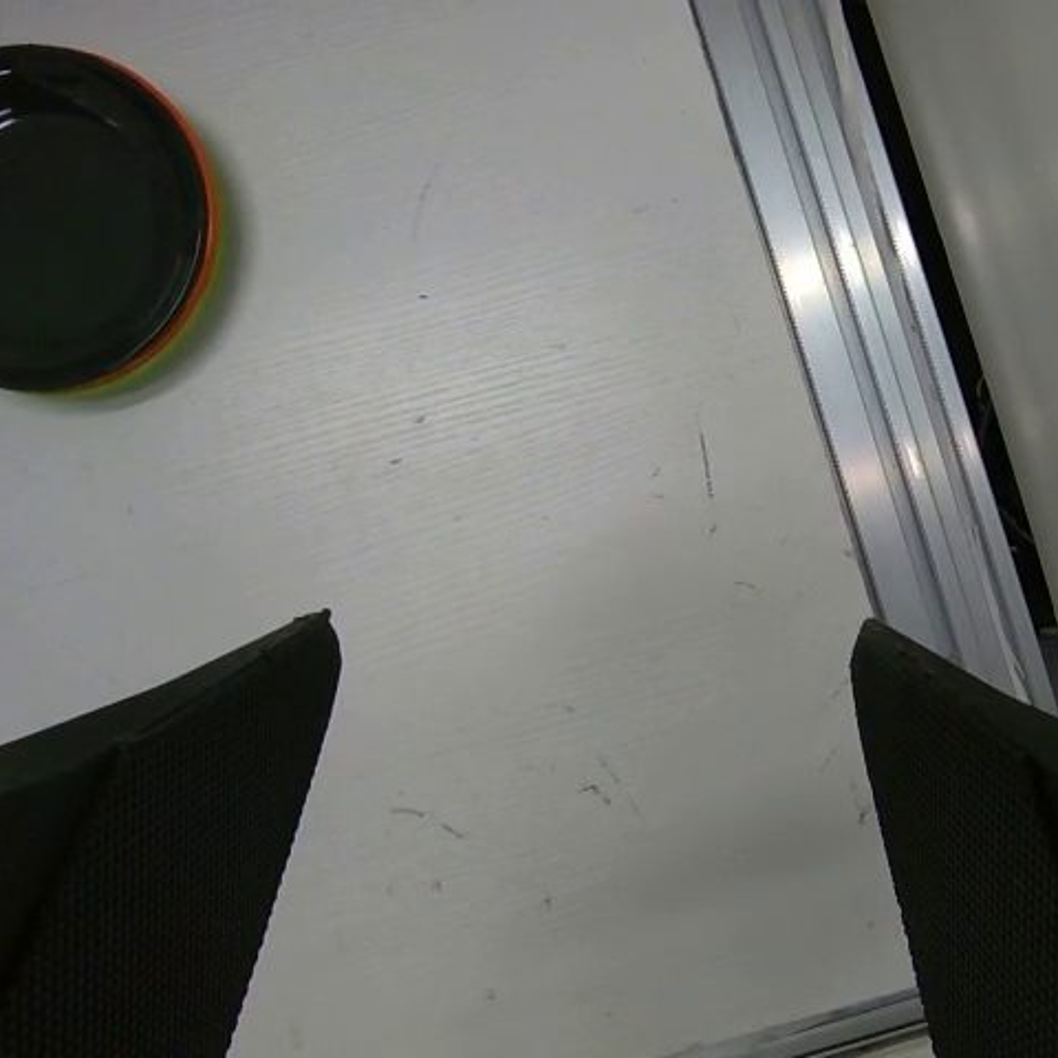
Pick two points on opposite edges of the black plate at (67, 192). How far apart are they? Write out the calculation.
Actual span ≈ 14.6 cm
Opposite edges: (68, 49), (68, 386)
Span in the image = 386 - 49 = 337 px
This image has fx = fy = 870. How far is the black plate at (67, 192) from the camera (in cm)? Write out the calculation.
Distance from the camera = focal length · actual span / span in the image = 870 · 14.6 / 337 = 37.7 cm
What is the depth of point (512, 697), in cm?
39.7
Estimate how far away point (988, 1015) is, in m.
0.094
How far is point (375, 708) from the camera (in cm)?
39.8
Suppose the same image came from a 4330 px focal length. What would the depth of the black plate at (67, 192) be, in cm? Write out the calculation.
Distance from the camera = focal length · actual span / span in the image = 4330 · 14.6 / 337 = 187.6 cm
